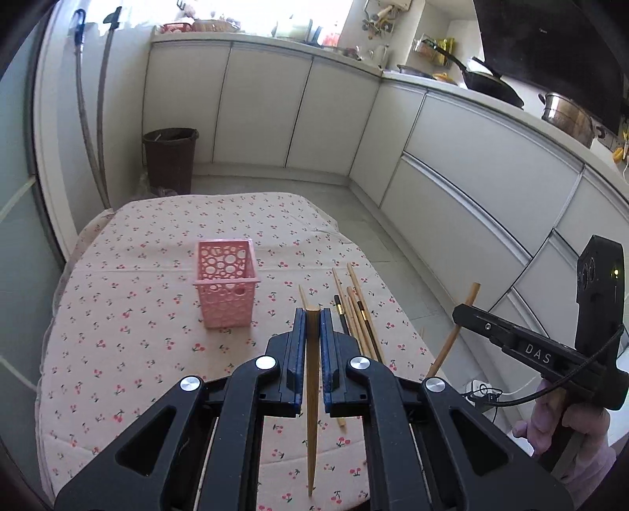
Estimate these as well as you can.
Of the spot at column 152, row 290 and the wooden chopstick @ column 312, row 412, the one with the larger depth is the spot at column 152, row 290.
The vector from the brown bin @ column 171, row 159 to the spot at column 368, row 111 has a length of 105.4 cm.
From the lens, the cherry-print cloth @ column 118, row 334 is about 24.3 cm away.
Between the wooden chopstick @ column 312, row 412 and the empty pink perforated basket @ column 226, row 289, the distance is 18.2 cm.
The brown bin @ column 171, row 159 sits 79.9 cm from the camera.
